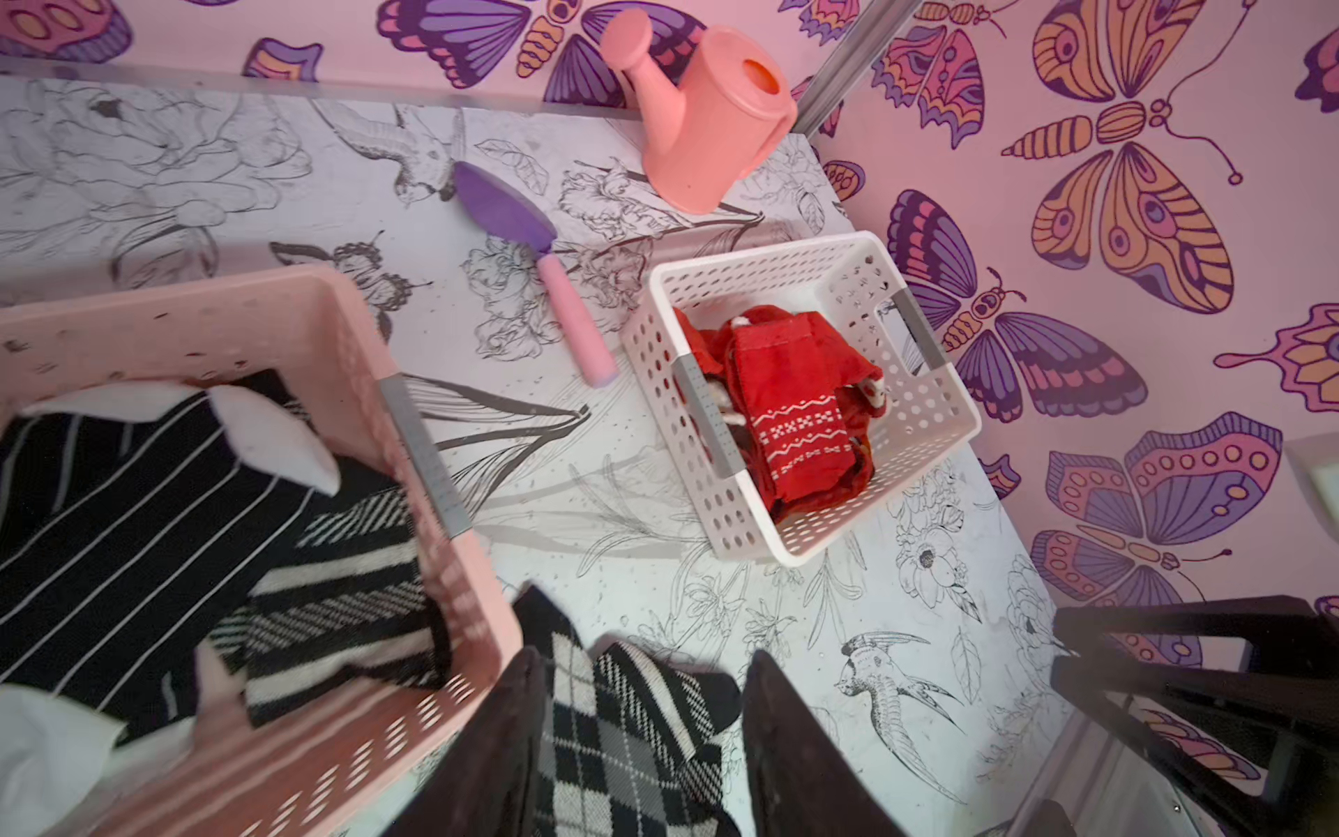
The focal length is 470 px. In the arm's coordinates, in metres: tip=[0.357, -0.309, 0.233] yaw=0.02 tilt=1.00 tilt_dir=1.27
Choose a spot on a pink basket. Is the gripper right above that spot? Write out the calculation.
Pink basket: pixel (276, 780)
Spot straight below the gripper: (481, 664)
Error right in the picture: about -0.086 m
Error up in the picture: about -0.044 m
Picture right, in the arm's axes = (cos(yaw), sin(yaw)) = (cos(0.02), sin(0.02)) = (1.000, 0.020)
Picture up, in the arm's axes = (-sin(yaw), cos(yaw)) = (-0.020, 1.000)
Move = error right * picture right + error up * picture up = -0.086 * (1.000, 0.020) + (-0.044) * (-0.020, 1.000) = (-0.085, -0.046) m
Target = tip + move = (0.357, -0.309) + (-0.085, -0.046) = (0.272, -0.355) m
Length of the move = sqrt((-0.085)^2 + (-0.046)^2) = 0.097 m
Lined up (within 0.02 m)? 0.097 >= 0.02, so no
